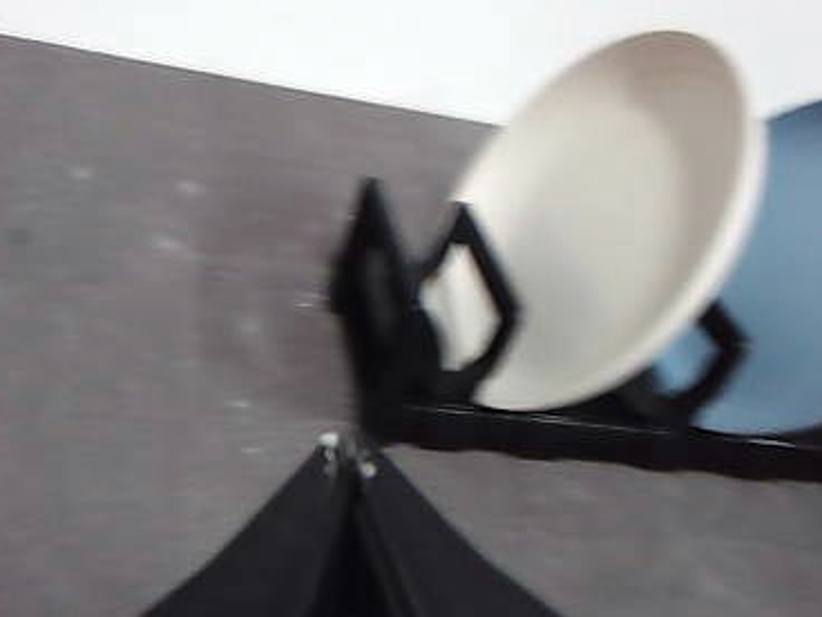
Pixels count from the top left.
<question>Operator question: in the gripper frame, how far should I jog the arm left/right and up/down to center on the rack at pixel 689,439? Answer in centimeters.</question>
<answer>Right 17 centimeters, then down 18 centimeters</answer>
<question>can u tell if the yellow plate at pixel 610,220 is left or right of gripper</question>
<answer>Right</answer>
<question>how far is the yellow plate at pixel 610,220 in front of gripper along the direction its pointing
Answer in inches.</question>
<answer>15 inches</answer>
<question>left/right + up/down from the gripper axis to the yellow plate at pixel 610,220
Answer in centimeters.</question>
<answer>Right 13 centimeters, then down 9 centimeters</answer>
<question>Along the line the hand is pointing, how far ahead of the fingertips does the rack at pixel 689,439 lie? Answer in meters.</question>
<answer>0.32 meters</answer>
